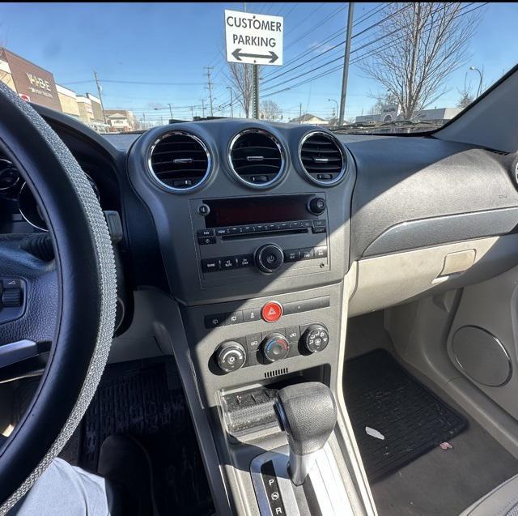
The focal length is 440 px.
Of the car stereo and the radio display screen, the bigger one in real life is the car stereo.
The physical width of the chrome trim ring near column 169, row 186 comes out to 3.6 inches.
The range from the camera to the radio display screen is 26.3 inches.
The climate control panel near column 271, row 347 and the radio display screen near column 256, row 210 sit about 8.5 inches from each other.
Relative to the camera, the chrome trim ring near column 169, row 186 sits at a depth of 24.9 inches.
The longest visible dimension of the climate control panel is 7.4 inches.
